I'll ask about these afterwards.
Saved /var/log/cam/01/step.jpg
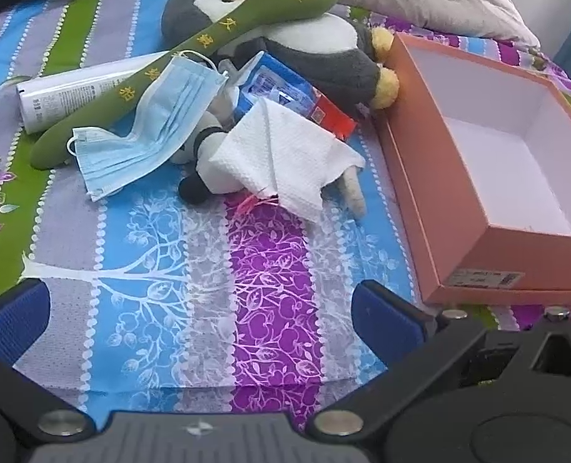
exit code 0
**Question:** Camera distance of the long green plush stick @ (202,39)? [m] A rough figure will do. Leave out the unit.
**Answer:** 0.49

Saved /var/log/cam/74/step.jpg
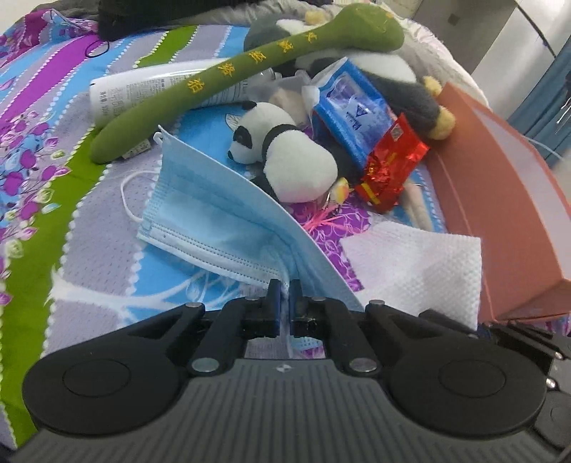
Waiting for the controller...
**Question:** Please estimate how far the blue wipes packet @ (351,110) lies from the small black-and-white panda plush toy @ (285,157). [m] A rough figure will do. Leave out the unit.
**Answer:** 0.11

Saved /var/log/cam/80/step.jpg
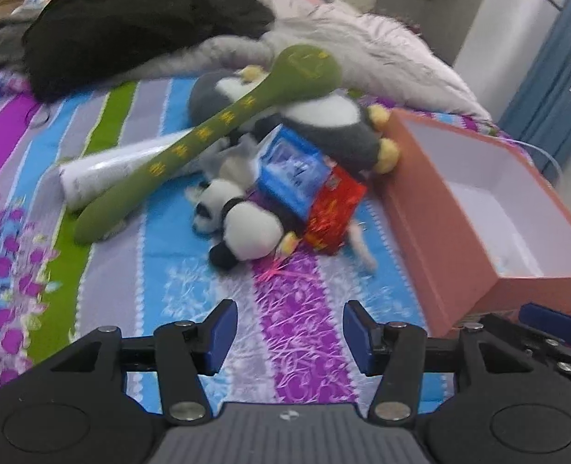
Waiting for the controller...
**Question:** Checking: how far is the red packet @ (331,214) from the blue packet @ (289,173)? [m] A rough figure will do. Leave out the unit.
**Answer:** 0.07

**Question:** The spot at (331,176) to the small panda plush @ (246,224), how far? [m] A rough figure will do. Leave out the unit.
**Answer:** 0.13

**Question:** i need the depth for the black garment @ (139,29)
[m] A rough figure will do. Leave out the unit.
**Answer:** 0.49

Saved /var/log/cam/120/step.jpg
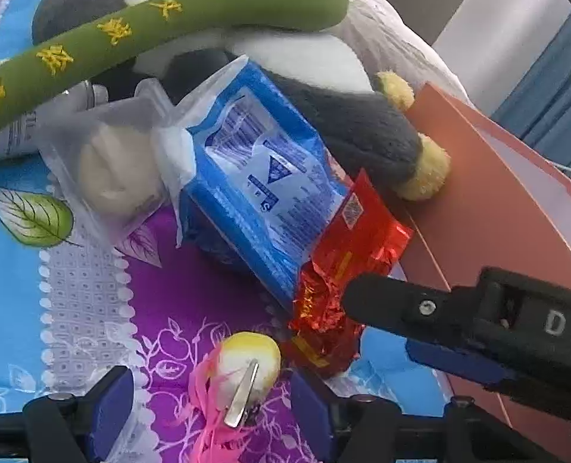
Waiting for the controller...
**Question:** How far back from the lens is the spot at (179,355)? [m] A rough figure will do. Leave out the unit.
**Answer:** 0.19

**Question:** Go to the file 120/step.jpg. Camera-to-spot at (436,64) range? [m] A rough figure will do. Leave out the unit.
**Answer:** 1.03

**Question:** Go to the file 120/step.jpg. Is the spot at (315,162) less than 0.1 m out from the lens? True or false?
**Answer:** false

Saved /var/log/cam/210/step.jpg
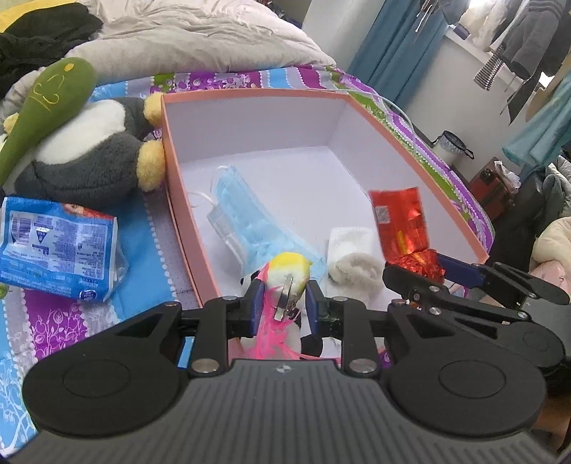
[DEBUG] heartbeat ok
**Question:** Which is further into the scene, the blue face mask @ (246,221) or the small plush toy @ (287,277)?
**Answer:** blue face mask

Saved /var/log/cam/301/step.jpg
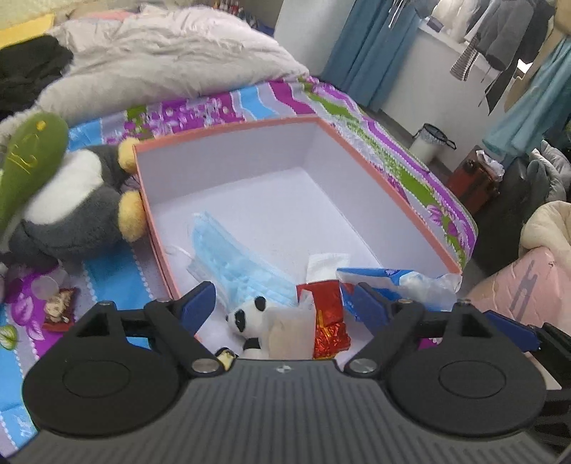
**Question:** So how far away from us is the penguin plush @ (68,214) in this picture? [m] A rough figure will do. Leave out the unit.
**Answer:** 0.23

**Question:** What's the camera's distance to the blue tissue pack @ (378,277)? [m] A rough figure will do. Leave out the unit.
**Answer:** 0.25

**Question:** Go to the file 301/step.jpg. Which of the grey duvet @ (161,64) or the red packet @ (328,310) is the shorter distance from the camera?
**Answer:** red packet

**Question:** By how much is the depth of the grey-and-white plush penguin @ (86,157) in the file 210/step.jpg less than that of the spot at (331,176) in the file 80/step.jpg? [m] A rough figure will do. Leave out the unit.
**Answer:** 0.19

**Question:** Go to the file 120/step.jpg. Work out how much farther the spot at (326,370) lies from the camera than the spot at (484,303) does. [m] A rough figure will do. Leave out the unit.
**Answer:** 0.10

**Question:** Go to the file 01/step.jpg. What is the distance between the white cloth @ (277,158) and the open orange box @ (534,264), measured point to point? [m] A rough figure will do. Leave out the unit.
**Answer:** 0.28

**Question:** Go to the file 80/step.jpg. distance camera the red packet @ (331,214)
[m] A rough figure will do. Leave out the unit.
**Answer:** 0.41

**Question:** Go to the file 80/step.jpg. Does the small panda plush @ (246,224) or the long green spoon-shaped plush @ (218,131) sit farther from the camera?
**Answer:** long green spoon-shaped plush

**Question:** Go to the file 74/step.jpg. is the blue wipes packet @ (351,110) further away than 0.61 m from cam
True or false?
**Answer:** false

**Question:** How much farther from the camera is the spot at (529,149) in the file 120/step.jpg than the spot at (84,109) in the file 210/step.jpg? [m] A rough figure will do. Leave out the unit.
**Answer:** 0.22

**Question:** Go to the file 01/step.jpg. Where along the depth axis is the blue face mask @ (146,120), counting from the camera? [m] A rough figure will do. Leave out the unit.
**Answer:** 0.46

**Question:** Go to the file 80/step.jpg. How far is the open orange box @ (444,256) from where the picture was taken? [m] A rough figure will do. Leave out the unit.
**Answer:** 0.36

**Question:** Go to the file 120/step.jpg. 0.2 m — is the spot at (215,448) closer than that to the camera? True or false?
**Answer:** true

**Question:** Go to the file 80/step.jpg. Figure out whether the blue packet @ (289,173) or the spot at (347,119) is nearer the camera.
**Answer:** blue packet @ (289,173)

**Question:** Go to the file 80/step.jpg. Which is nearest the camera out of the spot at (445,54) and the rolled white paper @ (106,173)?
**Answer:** rolled white paper @ (106,173)

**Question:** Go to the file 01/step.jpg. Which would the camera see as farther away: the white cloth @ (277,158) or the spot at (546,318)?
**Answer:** white cloth @ (277,158)

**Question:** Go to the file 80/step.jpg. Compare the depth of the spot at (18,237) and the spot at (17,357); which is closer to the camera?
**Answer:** spot at (17,357)

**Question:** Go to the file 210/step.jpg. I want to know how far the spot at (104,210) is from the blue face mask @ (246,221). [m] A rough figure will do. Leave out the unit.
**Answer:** 0.17

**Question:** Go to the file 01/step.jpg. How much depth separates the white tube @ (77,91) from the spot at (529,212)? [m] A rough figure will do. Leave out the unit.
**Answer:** 0.16

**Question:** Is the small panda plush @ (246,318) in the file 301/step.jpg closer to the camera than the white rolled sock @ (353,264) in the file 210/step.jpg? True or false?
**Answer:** true

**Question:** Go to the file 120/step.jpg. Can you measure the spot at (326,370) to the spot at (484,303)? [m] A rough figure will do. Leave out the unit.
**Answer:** 0.12

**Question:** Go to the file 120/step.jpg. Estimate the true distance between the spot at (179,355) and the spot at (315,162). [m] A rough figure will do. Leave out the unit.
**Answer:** 0.12

